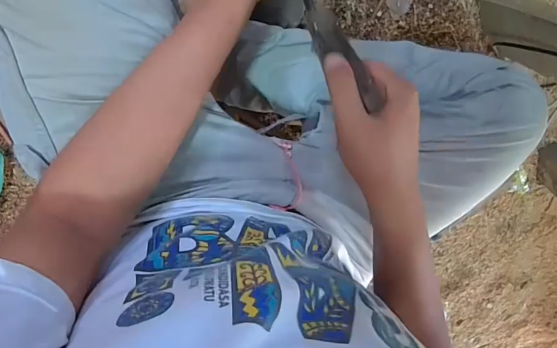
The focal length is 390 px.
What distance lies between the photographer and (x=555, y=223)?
981mm

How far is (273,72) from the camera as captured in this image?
558 millimetres

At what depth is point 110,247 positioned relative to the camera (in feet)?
0.993

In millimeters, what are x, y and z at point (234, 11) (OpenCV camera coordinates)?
(-36, -145, 327)

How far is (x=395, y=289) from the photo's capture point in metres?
0.326

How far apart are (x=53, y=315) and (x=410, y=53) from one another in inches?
19.86

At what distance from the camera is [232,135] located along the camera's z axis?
1.328 ft

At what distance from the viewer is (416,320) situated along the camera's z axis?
0.325 m

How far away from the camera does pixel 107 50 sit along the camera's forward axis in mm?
287

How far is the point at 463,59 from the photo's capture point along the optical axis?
48.4 cm

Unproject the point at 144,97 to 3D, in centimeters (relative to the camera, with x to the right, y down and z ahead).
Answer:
(-10.3, -5.9, 28.6)

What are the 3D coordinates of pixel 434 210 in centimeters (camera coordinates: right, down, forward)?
(20.0, 4.7, 47.1)

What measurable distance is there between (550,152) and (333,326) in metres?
0.887

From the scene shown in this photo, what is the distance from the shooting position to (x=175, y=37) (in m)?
0.321
